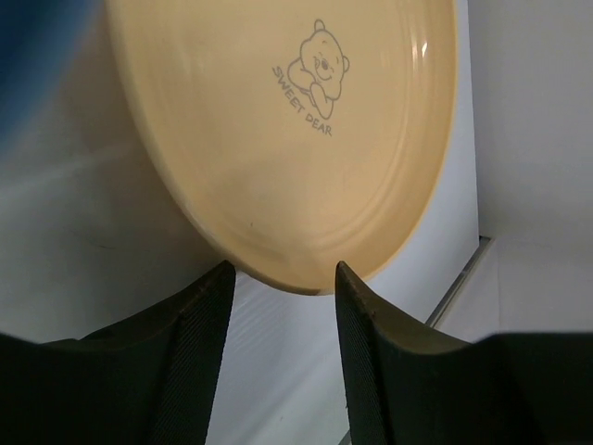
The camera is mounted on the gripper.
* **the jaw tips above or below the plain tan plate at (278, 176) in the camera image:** Below.
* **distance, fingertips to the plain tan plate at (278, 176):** 3.7cm.
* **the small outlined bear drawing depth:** 16.5cm.
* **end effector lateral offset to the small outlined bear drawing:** Right by 1.7cm.
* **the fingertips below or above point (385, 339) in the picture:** Above.
